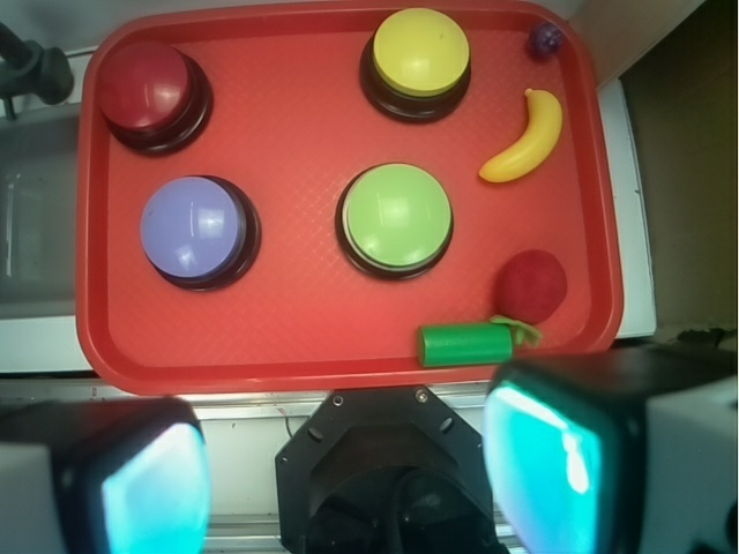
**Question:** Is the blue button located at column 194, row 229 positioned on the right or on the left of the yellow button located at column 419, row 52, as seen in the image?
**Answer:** Left

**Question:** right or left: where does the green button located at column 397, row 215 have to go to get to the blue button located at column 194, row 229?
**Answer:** Left

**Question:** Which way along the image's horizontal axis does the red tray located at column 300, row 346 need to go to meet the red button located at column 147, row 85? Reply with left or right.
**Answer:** Left

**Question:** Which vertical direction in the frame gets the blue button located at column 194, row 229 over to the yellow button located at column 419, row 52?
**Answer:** Up

